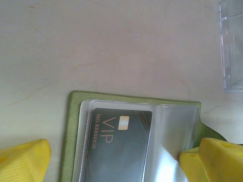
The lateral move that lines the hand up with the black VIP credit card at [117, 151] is 0.5 cm to the left.
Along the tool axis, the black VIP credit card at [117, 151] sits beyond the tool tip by 1.9 cm.
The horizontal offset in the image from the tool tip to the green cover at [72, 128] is 3.8 cm to the left.
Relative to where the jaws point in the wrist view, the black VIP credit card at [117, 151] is 2.6 cm down.
